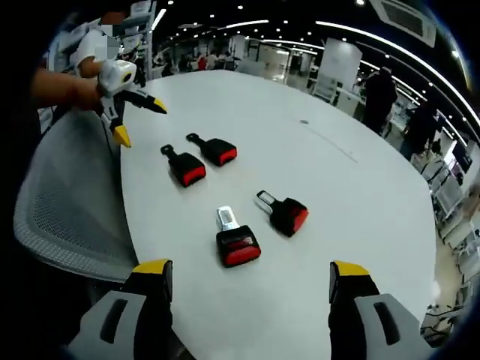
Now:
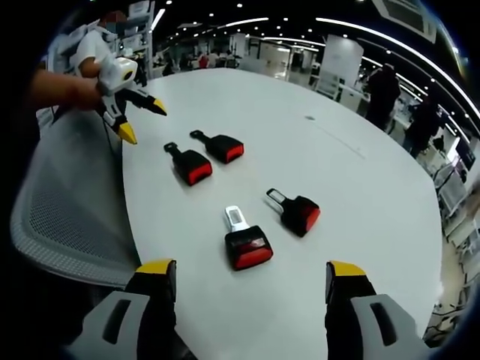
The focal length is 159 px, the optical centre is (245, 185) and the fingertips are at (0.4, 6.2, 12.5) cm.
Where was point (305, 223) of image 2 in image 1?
[293, 223]
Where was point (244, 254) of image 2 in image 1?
[234, 252]
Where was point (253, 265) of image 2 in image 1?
[243, 263]
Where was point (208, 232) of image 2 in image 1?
[201, 231]
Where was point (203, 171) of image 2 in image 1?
[197, 173]
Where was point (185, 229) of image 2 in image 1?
[180, 228]
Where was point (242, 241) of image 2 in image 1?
[232, 239]
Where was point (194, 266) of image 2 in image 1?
[188, 263]
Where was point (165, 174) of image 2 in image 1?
[161, 175]
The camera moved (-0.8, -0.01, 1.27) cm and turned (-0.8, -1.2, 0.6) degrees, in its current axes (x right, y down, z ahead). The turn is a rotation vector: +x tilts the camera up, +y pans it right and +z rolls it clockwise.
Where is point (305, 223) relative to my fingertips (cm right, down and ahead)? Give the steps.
Same point in image 1: (293, 223)
Lens distortion: small
With the camera's turn undone = (293, 223) rotated by (0.8, 1.2, -0.6) degrees = (297, 220)
Parallax in x = 297 - 305 = -8 px, too small to triangulate
Depth: about 20.3 cm
Right of the camera: about 8.3 cm
Down from the camera: about 5.2 cm
Offset = (right, down, depth) - fingertips = (8.3, 5.2, 20.3) - (0.4, 6.2, 12.5) = (7.9, -1.0, 7.8) cm
Between the fingers? no
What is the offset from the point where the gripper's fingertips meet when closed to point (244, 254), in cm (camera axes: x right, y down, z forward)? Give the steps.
Same point in image 1: (234, 252)
Lens distortion: small
With the camera's turn undone = (234, 252) rotated by (0.8, 1.2, -0.6) degrees = (238, 249)
Parallax in x = 238 - 244 = -6 px, too small to triangulate
Depth: about 17.0 cm
Right of the camera: about 0.0 cm
Down from the camera: about 7.9 cm
Offset = (right, down, depth) - fingertips = (0.0, 7.9, 17.0) - (0.4, 6.2, 12.5) = (-0.4, 1.7, 4.5) cm
Between the fingers? no
